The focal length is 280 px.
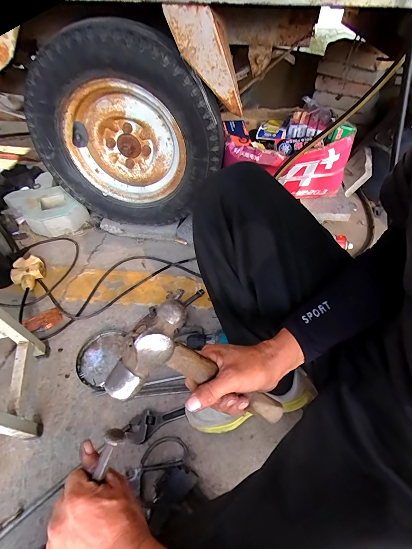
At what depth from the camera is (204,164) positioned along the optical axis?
778 mm

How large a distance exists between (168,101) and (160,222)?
0.364 meters

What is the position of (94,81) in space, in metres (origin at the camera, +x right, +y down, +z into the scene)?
(-0.258, -0.447, 0.647)

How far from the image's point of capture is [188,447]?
58.8 cm

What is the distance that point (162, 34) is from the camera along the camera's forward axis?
0.608m

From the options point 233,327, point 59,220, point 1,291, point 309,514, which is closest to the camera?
point 309,514

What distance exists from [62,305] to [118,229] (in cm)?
31.9

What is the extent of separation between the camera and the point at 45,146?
73.8cm

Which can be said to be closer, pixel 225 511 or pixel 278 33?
pixel 225 511

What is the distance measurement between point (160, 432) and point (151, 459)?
0.051 meters

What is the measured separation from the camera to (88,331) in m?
0.741

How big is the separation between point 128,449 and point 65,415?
164 millimetres

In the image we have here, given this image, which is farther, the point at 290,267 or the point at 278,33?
the point at 278,33

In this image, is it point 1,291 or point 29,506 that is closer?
point 29,506

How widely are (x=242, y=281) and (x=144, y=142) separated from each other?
58.5 cm

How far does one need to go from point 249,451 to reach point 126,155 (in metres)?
0.808

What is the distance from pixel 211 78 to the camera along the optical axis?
0.630 meters

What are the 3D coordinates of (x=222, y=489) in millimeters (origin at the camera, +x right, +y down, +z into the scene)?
(33, 420, 545)

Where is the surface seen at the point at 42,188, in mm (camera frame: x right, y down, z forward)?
(-575, -303, 986)

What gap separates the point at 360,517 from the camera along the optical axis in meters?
0.297

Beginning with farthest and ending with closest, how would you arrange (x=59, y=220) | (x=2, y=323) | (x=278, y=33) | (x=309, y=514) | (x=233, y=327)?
(x=59, y=220) → (x=278, y=33) → (x=2, y=323) → (x=233, y=327) → (x=309, y=514)

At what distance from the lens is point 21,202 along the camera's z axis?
3.132 ft

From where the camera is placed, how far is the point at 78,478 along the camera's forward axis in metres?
0.299
